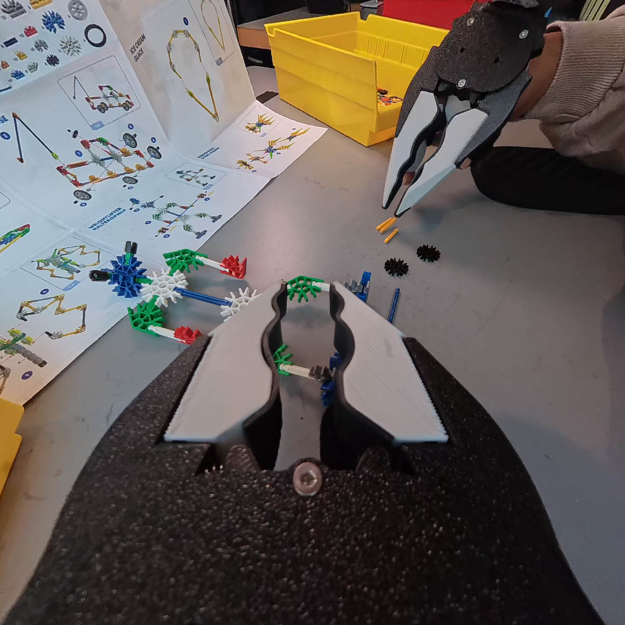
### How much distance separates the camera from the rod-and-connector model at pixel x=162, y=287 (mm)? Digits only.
231

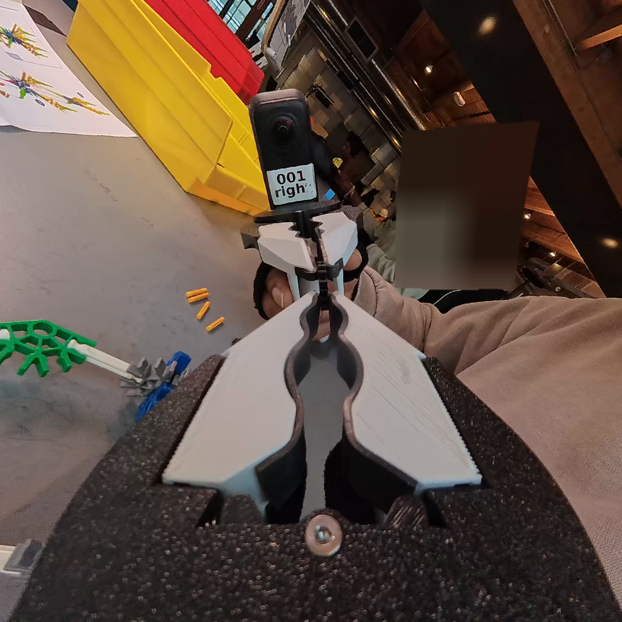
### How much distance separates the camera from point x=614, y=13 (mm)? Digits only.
2816

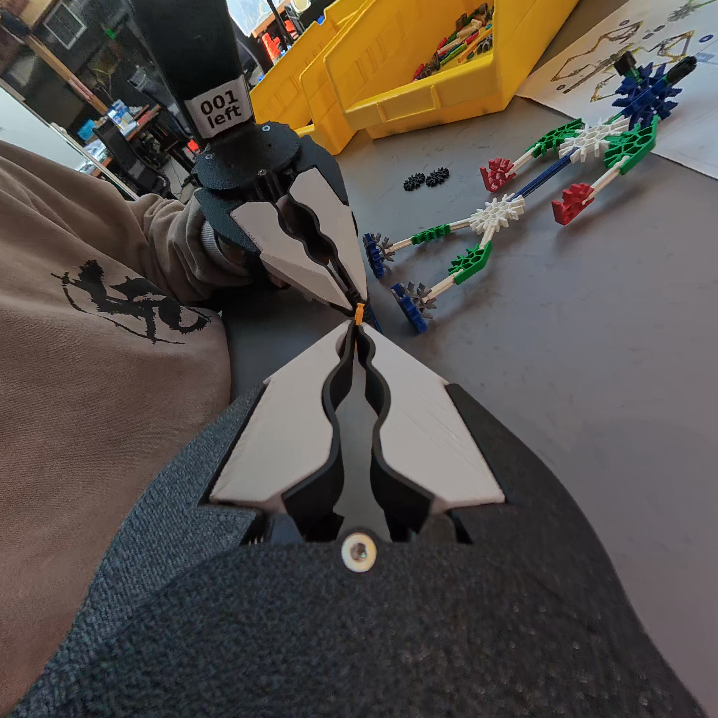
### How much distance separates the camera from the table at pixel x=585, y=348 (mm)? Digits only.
162

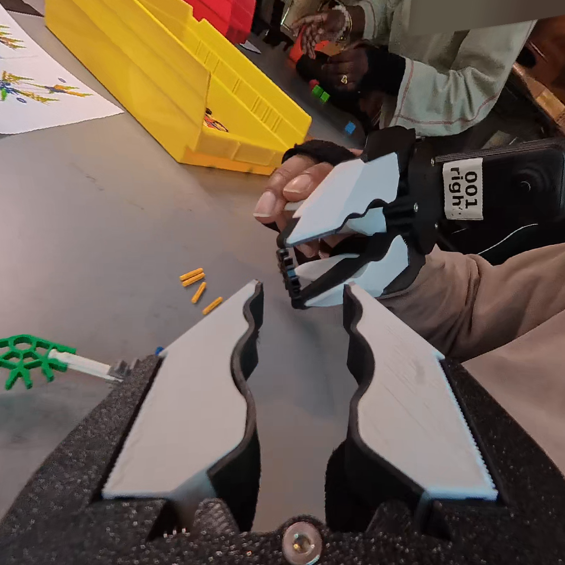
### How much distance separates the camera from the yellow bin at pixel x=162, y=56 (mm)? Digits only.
394

